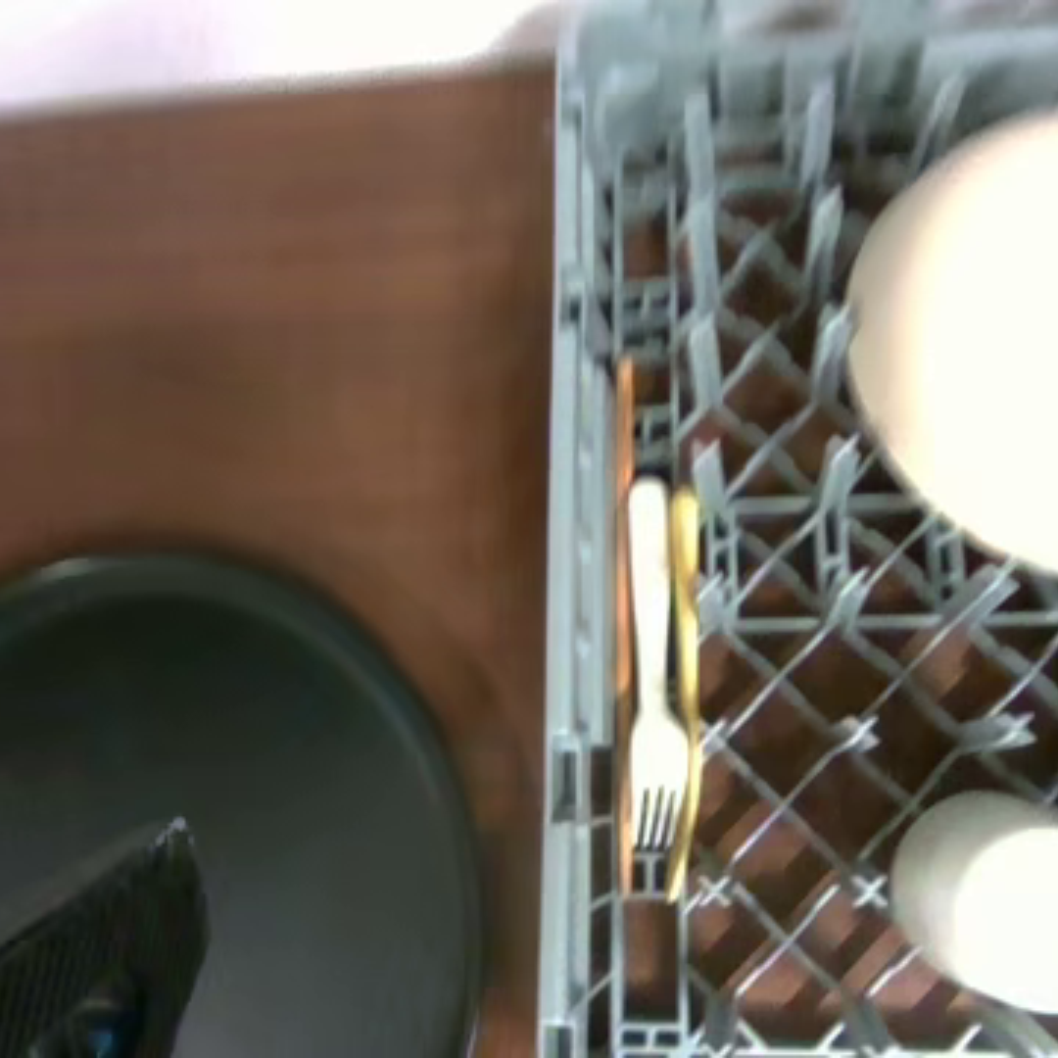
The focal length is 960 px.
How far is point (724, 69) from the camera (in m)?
0.453
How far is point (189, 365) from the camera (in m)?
0.518
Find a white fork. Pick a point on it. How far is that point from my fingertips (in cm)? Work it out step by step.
Where the fingertips would meet: at (641, 875), depth ≈ 9.5 cm
White fork: at (656, 753), depth ≈ 39.6 cm
Forward = object depth − fingertip depth = 39.6 − 9.5 = 30.1 cm
Right of the fingertips ≈ 0.6 cm
Down from the fingertips ≈ 6.0 cm
Distance = √(forward² + right² + down²) = √(30.1² + 0.6² + 6.0²) = 30.7 cm
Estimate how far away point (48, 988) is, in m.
0.071
